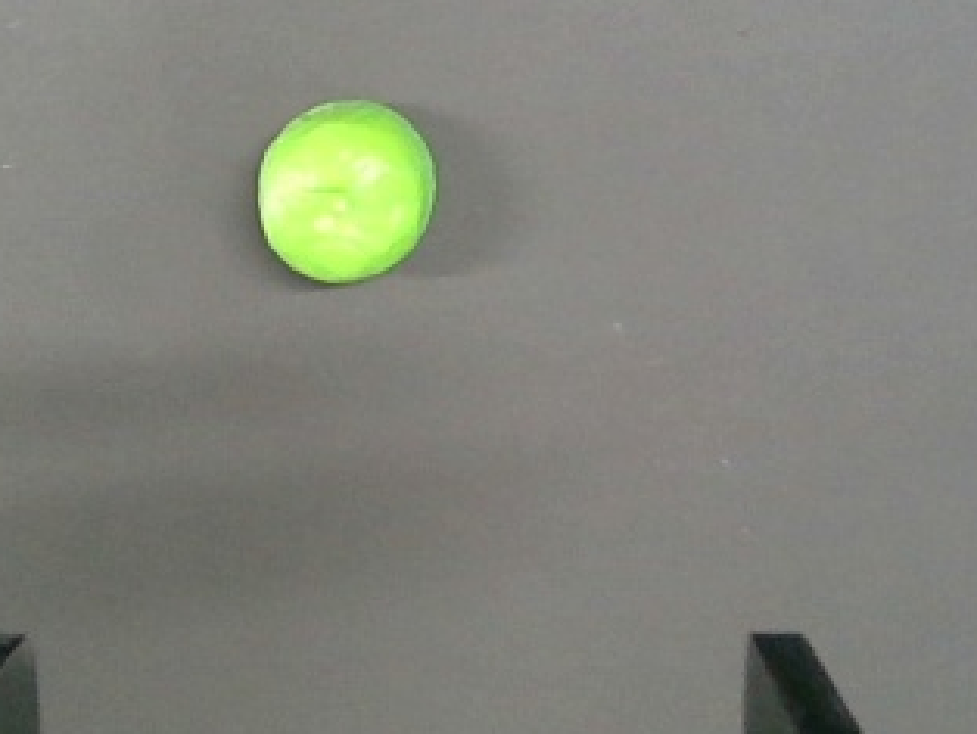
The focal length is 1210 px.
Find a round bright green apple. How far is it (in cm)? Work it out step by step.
Pixel: (346, 178)
Endpoints: (346, 101), (346, 281)
Size in pixels = 281 - 101 = 180 px
Physical size ≈ 7.5 cm
Distance = focal length · physical size / size in pixels = 1210 · 7.5 / 180 = 50.4 cm
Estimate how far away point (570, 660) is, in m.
0.61
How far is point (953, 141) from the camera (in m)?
0.55
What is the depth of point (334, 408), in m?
0.58
